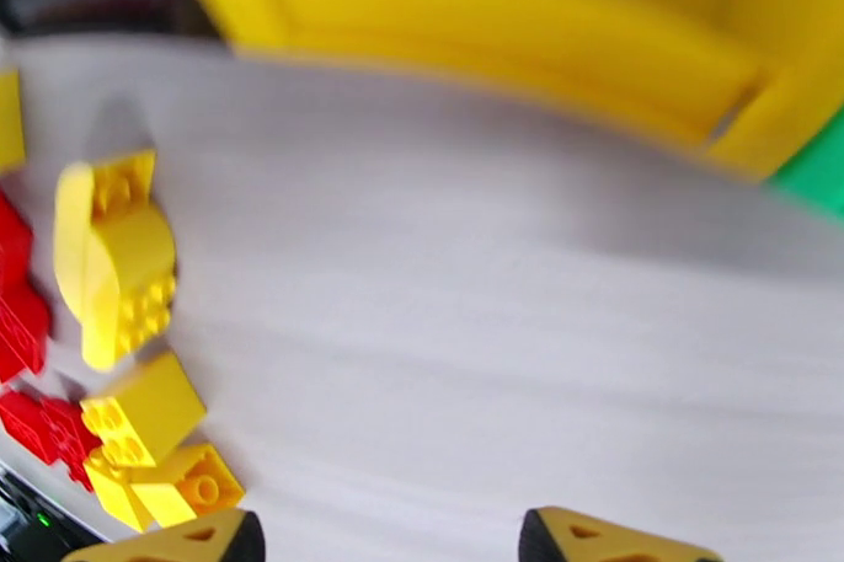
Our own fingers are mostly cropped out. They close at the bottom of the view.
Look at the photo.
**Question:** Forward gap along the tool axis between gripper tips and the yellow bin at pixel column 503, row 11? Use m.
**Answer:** 0.031

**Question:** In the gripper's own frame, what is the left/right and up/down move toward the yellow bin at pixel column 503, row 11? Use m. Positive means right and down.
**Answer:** [0.015, -0.089]

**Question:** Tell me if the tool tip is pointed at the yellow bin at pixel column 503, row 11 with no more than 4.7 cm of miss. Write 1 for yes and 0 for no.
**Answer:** 0

